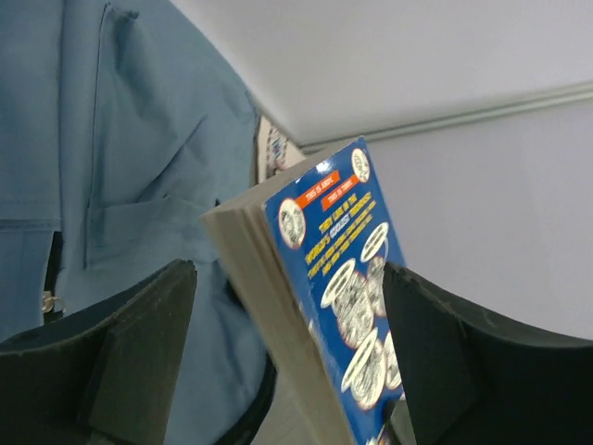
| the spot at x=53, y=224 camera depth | 20.0cm. |
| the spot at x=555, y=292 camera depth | 70.4cm. |
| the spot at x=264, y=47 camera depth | 59.7cm. |
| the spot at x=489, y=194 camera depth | 78.0cm. |
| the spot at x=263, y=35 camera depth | 57.1cm. |
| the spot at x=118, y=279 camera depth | 26.2cm. |
